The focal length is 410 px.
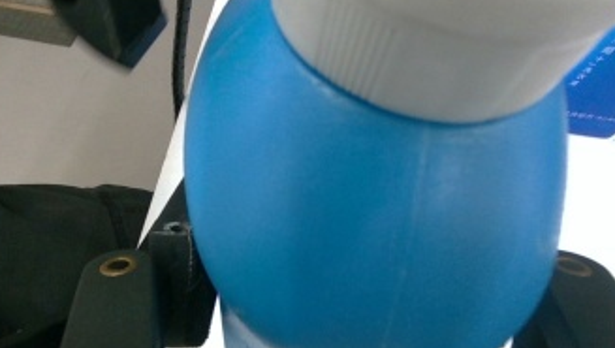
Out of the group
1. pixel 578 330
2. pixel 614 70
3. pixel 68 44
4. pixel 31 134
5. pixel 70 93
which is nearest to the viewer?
pixel 578 330

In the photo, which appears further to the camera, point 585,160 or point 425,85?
point 585,160

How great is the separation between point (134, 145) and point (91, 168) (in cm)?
12.7

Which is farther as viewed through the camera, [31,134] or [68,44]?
[68,44]

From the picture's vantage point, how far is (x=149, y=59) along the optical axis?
1.27 m

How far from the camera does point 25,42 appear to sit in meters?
1.25

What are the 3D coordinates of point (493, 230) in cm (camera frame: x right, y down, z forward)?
(2.5, 0.7, 5.6)

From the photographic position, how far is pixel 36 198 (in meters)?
0.41

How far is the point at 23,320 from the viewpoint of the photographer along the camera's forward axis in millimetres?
362

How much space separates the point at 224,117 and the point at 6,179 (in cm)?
124.4

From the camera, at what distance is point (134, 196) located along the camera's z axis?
0.45 m

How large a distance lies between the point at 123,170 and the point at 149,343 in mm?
1118

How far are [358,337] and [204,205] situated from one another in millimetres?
30

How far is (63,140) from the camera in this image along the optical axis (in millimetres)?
1096

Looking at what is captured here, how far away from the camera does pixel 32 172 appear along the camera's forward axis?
1.04 metres

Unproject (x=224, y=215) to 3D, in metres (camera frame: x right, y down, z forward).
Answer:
(-0.012, 0.006, 0.060)

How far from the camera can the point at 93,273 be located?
71 millimetres

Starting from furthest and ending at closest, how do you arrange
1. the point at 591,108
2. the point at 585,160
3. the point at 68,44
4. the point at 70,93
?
the point at 68,44, the point at 70,93, the point at 585,160, the point at 591,108

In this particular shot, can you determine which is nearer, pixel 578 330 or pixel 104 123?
pixel 578 330

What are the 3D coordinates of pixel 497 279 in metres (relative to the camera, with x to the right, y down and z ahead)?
(0.026, 0.015, 0.059)

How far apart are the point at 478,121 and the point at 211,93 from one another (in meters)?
0.04

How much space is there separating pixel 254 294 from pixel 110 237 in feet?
1.32

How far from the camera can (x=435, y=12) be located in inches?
1.54
